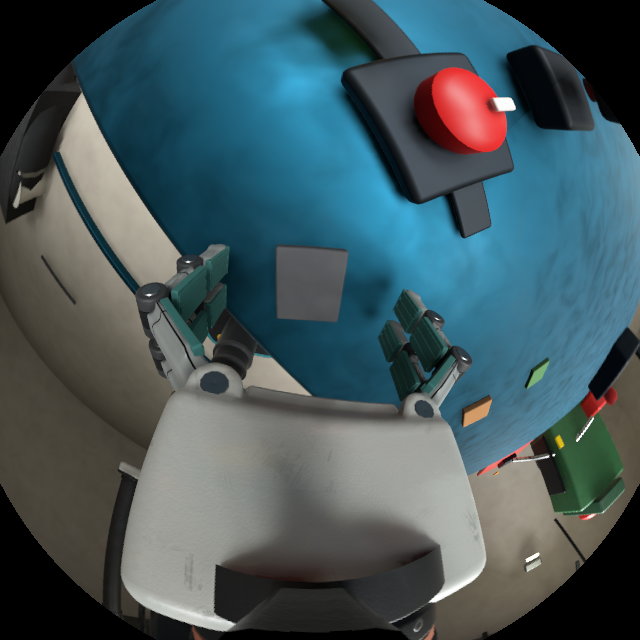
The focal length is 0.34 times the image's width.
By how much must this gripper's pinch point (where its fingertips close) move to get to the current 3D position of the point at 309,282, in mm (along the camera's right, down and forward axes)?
(-2, -11, 6)

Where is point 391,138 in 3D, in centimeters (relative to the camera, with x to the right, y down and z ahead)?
(4.0, -10.2, 8.7)

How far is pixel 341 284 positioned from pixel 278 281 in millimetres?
46

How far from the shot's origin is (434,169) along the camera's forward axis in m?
0.10

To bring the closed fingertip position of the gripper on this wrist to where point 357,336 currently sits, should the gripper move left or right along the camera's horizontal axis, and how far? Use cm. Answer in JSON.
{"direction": "right", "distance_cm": 3.9}

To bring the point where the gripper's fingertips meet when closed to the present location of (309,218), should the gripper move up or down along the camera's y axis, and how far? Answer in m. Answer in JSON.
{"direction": "up", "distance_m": 0.051}

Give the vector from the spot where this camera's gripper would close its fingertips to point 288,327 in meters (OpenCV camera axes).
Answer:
(-0.022, 0.023, 0.039)

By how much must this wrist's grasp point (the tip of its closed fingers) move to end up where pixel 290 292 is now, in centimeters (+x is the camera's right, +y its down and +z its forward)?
(-1.6, -0.4, 1.0)

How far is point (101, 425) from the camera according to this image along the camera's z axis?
265.8cm

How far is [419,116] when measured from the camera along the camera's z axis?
2.79 inches

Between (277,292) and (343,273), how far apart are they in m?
0.05

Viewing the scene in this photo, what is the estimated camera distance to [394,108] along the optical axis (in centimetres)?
7.4

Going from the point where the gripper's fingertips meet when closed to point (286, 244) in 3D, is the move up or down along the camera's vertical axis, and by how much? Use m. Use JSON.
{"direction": "up", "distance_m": 0.036}

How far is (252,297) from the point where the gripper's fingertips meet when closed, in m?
0.05

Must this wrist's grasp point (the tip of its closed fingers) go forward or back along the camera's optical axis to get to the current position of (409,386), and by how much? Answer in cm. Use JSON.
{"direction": "back", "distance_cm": 3.2}

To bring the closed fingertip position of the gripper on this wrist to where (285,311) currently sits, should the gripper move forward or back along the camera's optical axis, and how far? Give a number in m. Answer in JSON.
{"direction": "forward", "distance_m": 0.020}

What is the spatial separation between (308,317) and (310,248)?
0.184 ft

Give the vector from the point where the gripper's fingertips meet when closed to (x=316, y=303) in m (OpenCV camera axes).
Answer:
(0.003, 0.004, 0.016)

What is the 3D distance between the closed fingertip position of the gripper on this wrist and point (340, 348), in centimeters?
7.4

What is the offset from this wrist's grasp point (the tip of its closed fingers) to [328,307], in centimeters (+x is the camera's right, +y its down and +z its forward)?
(1.2, 0.7, 1.8)
